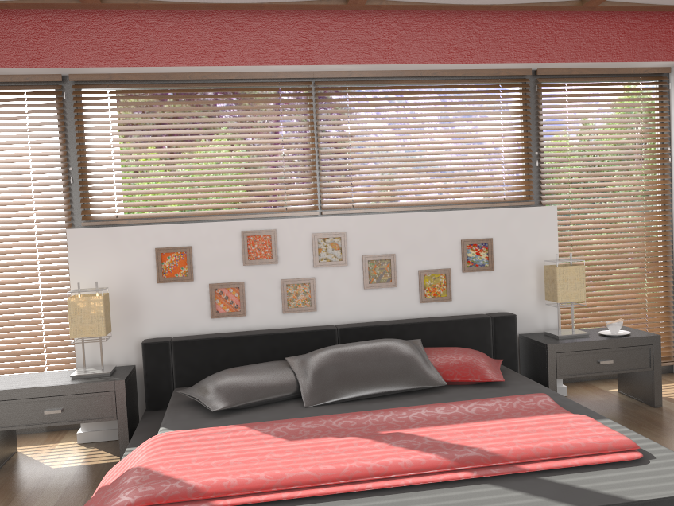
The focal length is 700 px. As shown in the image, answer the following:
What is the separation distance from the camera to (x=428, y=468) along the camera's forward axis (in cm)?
227

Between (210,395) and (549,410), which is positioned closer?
(549,410)

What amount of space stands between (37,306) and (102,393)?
3.06 feet

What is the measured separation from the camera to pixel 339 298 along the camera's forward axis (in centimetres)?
418

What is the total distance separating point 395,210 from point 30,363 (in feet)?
7.82

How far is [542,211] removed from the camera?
14.3 ft

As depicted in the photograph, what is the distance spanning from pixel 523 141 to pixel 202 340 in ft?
7.90

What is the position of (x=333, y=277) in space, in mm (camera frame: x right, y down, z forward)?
(-20, 144, 4169)

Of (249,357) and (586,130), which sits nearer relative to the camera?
(249,357)

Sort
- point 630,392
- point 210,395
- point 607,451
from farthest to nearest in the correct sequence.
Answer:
point 630,392
point 210,395
point 607,451

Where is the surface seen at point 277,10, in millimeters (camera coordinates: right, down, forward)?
(-346, -1418, 4170)

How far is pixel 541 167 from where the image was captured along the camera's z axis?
4.62 m

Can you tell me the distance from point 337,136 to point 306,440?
2.32m

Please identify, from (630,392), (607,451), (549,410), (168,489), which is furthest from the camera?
(630,392)

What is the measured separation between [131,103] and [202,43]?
562 mm

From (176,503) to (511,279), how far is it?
9.04 feet

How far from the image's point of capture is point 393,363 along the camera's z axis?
3.44 meters

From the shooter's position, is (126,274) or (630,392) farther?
(630,392)

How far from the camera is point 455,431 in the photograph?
2601 mm

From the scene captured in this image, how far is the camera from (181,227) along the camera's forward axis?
4.03 metres

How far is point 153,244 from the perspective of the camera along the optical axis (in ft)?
13.2

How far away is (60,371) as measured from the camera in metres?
3.91

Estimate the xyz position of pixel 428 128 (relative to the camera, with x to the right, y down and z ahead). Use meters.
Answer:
(0.60, -0.81, 4.57)
